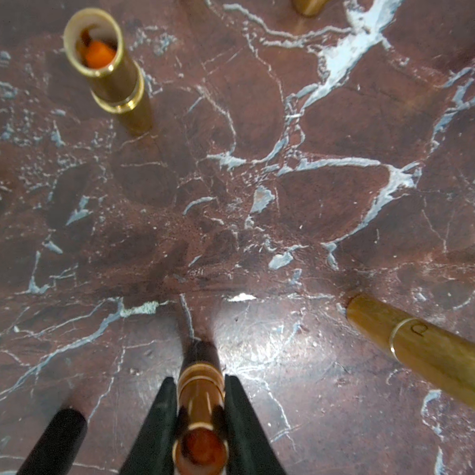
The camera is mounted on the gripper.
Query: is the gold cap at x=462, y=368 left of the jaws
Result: No.
